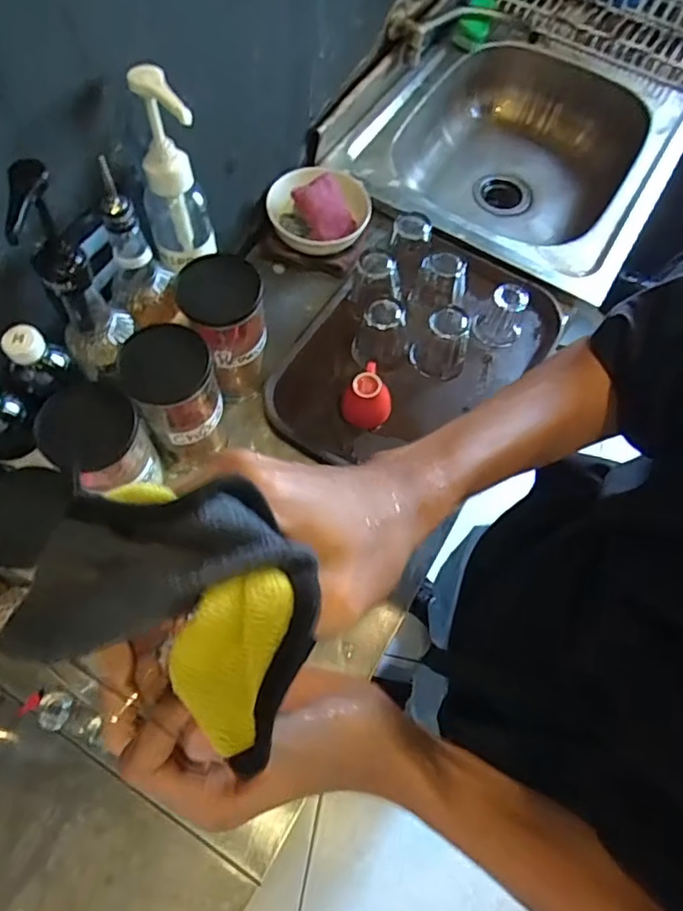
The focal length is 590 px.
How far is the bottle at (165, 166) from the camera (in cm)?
58.7
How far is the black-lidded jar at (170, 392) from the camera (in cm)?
65.7
